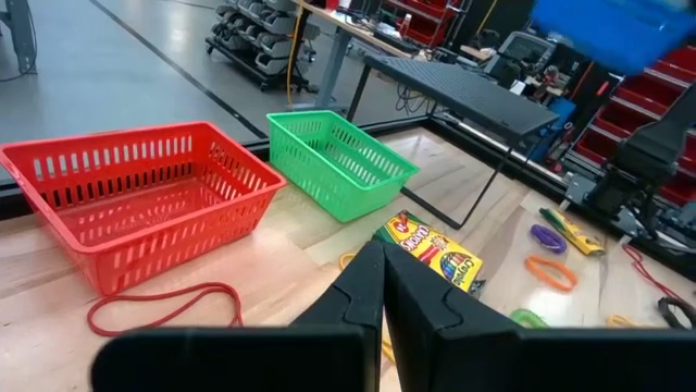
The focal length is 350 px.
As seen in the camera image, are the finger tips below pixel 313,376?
No.
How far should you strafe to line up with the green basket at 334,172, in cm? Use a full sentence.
The arm's lateral step to align the jaws with the green basket at 334,172 is 2.7 centimeters to the left.
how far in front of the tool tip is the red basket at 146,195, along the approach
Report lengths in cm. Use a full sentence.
The axial distance from the jaws to the red basket at 146,195 is 18.8 centimeters.
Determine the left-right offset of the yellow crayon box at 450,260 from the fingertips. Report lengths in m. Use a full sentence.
For the fingers to line up with the yellow crayon box at 450,260, the hand should shift 0.084 meters to the right.
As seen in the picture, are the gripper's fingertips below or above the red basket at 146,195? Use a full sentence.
In the picture, the gripper's fingertips are below the red basket at 146,195.
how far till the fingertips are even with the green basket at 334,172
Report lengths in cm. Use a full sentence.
Ignoring sideways offset, the green basket at 334,172 is ahead of the fingertips along the tool axis by 23.3 centimeters.
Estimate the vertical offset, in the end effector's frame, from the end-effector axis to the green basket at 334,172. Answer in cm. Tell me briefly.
The gripper should go 3.7 centimeters down.
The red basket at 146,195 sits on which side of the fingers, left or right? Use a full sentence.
Relative to the gripper, the red basket at 146,195 is on the left.
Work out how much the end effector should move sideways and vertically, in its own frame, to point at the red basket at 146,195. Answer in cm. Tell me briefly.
Move 18.7 centimeters to the left and 4.5 centimeters down.
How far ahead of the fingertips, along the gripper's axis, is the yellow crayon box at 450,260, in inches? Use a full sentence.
Along the tool axis, the yellow crayon box at 450,260 sits beyond the tool tip by 7.9 inches.
